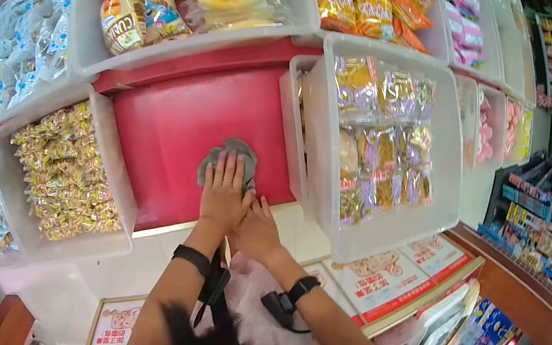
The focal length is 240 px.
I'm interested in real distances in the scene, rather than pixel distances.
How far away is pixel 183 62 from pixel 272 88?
0.192m

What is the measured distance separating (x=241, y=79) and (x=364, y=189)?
31.2 cm

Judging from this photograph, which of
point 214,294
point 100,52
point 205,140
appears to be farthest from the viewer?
point 205,140

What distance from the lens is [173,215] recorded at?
0.493 m

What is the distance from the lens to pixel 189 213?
50.0cm

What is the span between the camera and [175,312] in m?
0.155

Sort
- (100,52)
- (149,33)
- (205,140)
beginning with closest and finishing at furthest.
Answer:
(100,52) < (149,33) < (205,140)

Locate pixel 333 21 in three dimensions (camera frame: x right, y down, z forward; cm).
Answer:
(8.5, -22.1, 29.3)

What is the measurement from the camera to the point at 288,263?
0.404 metres

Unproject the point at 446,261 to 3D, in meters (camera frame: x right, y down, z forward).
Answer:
(1.137, 0.548, 1.209)

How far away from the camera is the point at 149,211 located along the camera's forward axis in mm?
480

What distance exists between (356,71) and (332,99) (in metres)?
0.078

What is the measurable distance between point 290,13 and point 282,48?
112 millimetres

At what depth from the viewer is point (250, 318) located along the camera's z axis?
1.118 feet

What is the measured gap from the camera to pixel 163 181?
0.471m

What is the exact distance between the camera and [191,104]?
0.447 metres

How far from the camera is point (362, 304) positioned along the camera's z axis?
1070 mm

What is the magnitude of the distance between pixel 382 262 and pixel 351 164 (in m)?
1.265

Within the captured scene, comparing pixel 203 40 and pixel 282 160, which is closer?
pixel 203 40

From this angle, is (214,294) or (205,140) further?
(205,140)

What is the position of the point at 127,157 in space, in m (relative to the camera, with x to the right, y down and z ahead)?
(-0.311, -0.039, 0.438)

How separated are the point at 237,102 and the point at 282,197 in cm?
23.1

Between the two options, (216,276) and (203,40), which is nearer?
(203,40)
